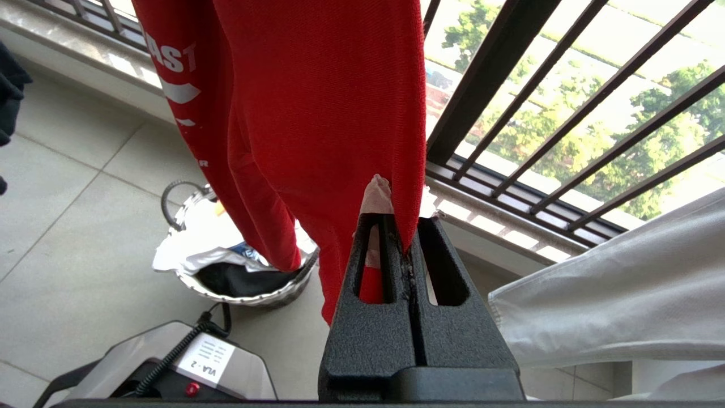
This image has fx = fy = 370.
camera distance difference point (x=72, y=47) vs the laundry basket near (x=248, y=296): 0.339 meters
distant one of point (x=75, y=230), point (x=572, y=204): point (x=75, y=230)
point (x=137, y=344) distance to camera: 0.850 meters
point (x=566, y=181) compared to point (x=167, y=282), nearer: point (x=566, y=181)
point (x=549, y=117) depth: 0.745 meters
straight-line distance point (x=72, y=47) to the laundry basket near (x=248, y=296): 1.026 meters
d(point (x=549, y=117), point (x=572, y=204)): 0.277 meters
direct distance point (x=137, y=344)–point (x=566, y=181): 1.056 meters
